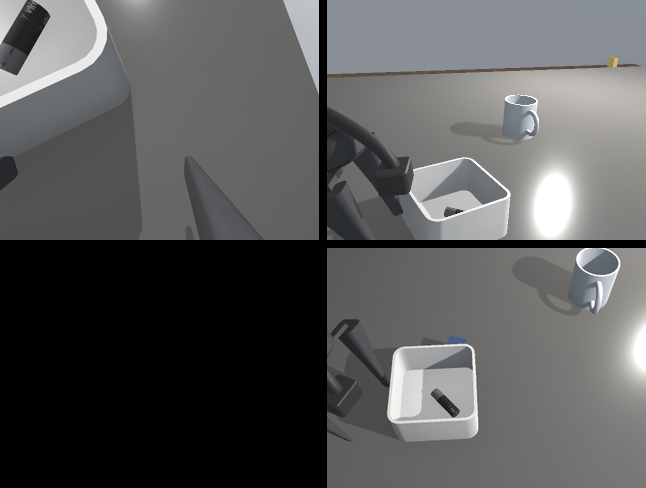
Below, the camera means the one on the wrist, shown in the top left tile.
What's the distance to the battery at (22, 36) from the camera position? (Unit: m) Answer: 0.104 m
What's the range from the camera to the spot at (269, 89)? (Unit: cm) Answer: 12.3 cm
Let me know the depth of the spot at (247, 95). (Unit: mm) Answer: 121 mm
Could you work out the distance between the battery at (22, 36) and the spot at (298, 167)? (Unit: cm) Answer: 21.3 cm
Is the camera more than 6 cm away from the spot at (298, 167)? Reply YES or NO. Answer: YES
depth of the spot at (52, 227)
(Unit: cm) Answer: 10.5 cm
